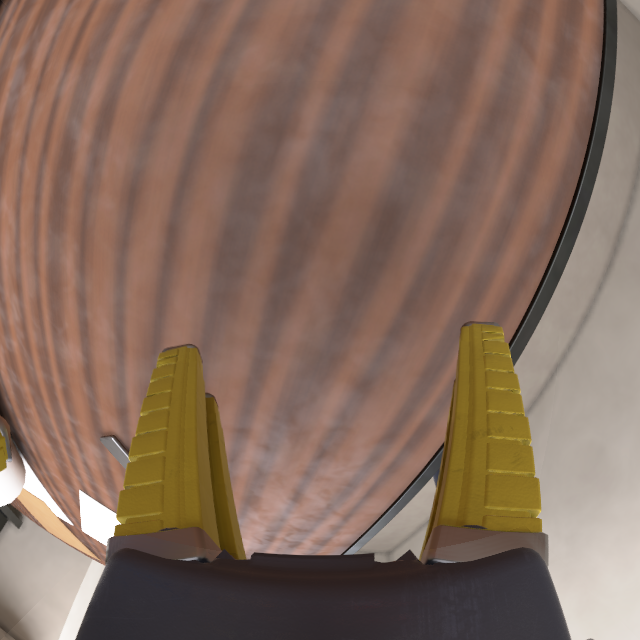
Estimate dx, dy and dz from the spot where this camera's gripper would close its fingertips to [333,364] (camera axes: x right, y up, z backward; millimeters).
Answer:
(6, -11, -103)

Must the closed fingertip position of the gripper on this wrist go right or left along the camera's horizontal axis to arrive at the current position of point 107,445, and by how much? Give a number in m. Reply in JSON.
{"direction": "left", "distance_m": 0.287}

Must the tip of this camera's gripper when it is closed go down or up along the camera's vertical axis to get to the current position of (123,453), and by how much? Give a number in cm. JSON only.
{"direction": "down", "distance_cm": 14.9}

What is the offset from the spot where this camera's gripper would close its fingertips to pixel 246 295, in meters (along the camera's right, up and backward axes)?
(-0.060, 0.044, -0.081)

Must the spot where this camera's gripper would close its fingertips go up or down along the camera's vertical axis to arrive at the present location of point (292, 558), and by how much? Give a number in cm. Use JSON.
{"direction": "down", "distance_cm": 2.1}

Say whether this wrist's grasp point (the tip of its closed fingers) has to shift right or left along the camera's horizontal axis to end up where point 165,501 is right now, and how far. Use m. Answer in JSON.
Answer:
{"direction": "left", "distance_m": 0.043}

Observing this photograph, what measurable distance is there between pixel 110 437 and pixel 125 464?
52mm

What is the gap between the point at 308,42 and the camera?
0.477 feet

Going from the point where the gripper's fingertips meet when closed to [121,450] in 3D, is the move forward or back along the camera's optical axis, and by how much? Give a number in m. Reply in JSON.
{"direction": "forward", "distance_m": 0.167}

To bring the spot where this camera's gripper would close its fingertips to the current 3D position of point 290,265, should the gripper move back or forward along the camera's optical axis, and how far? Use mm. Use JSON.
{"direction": "forward", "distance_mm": 70}

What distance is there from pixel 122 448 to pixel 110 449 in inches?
0.99

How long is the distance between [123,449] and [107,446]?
0.091 ft

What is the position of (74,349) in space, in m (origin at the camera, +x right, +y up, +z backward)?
(-0.270, -0.032, -0.258)

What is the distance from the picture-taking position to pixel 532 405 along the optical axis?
1238mm

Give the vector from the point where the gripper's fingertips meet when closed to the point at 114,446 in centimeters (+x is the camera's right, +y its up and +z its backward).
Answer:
(-27.3, -14.0, -16.5)

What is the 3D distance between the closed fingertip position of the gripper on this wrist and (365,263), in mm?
98

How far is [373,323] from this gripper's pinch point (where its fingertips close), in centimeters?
9.6

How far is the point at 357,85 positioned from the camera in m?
0.159

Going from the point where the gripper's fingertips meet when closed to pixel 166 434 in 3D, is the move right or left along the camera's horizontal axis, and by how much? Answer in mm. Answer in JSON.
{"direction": "left", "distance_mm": 52}

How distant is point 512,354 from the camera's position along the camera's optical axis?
0.233 metres
